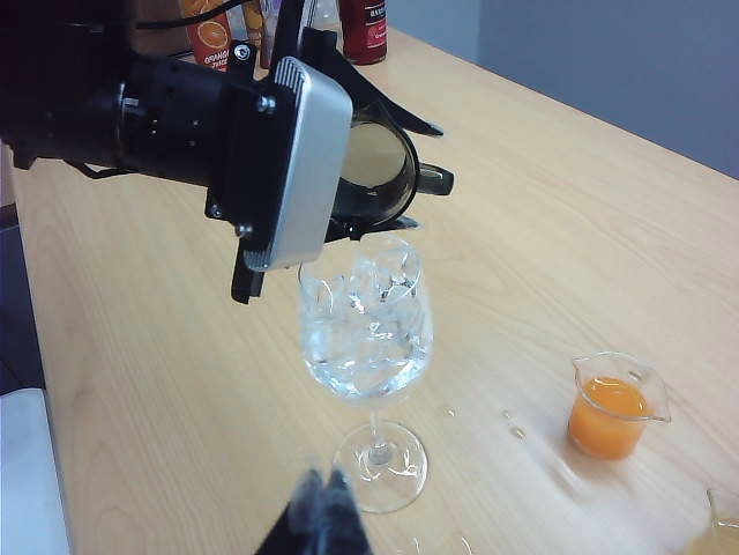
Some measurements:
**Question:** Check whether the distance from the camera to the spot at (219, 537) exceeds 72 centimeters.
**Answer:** no

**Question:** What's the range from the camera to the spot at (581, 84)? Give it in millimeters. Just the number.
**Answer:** 2002

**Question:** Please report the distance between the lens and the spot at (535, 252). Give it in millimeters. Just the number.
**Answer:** 584

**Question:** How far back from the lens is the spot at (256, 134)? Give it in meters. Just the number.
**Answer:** 0.186

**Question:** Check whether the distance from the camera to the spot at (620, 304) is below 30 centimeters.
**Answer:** no

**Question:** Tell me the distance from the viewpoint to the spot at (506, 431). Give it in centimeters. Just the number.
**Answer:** 42.1

